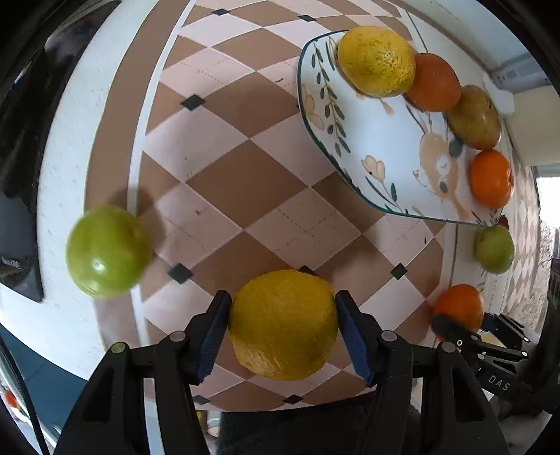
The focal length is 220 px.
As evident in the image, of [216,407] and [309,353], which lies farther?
[216,407]

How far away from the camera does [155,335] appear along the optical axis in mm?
129

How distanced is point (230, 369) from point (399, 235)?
0.170 metres

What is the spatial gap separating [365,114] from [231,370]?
0.718 ft

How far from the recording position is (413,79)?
3.64 inches

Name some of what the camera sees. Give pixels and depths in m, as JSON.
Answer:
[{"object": "dimpled yellow citrus fruit", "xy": [284, 324], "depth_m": 0.086}, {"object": "checked brown-and-pink table", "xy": [224, 168], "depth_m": 0.128}]

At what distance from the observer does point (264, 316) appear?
88 mm

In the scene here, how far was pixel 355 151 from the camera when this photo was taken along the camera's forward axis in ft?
0.430

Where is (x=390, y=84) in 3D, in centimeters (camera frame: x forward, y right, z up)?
(9.6, 6.8, 9.6)

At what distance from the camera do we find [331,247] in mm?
144

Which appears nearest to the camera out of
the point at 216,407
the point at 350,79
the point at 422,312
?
the point at 350,79

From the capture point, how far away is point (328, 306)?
3.75 inches

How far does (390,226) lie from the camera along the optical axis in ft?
0.495

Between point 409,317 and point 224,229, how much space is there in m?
0.178

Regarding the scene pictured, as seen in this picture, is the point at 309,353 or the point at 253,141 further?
the point at 253,141

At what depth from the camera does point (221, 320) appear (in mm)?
91

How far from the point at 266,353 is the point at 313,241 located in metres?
0.080

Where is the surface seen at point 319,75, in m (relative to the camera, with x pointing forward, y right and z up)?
(0.114, 0.025, 0.110)
